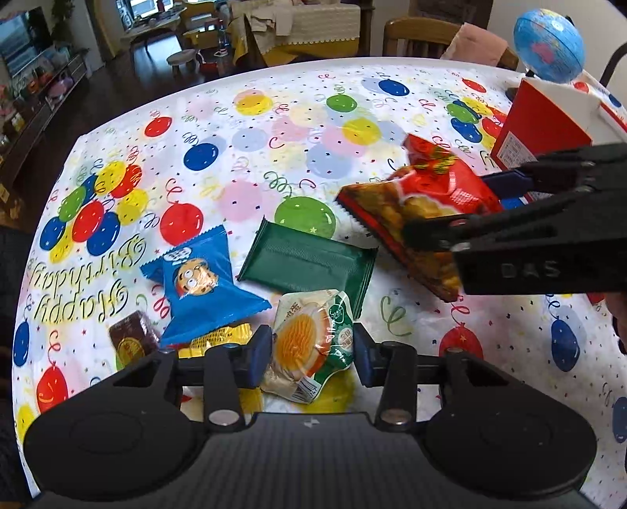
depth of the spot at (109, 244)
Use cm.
22.1 centimetres.
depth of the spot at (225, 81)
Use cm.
36.7 centimetres.
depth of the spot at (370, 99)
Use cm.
32.8 centimetres.
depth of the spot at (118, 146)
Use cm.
29.9 centimetres.
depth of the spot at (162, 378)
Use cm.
7.4 centimetres.
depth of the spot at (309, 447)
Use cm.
5.1 centimetres.
